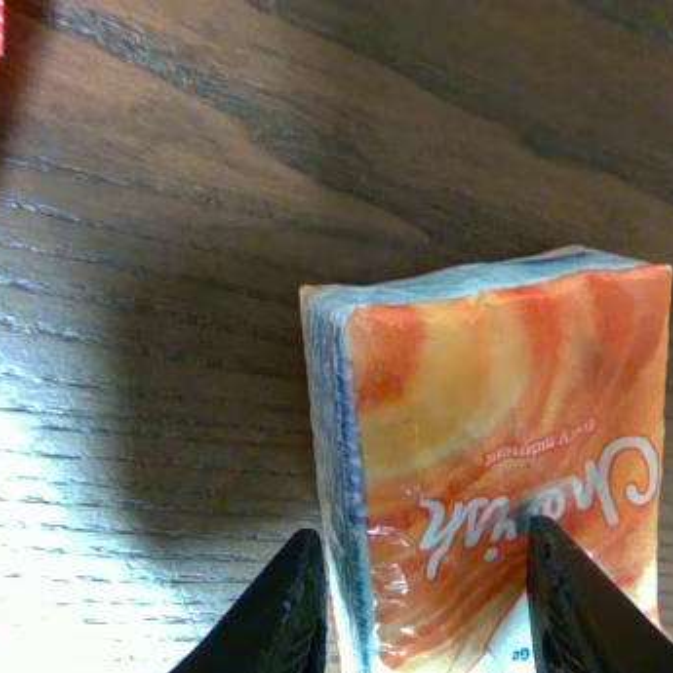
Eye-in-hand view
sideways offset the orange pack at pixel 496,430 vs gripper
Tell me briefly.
1.2 centimetres to the right, roughly.
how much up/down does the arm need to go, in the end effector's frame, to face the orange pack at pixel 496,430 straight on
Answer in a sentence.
I'd say 2.5 centimetres up.
